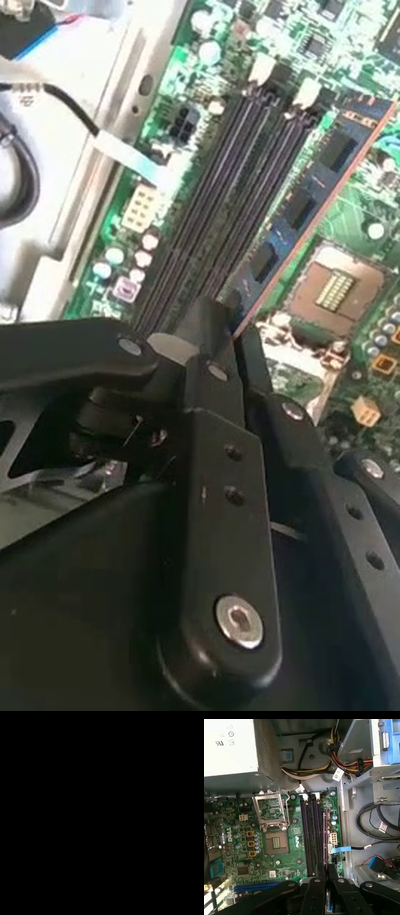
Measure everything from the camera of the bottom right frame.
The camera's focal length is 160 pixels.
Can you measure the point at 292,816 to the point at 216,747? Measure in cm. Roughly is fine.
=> Roughly 17 cm.
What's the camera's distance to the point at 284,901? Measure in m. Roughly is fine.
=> The camera is 0.10 m from the point at 284,901.
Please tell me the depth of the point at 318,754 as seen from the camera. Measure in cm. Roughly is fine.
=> It's about 30 cm away.
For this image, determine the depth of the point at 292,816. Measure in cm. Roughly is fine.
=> It's about 30 cm away.
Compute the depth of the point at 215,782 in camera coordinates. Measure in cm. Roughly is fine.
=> The point at 215,782 sits about 19 cm away.
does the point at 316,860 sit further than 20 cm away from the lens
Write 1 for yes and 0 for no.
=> 1
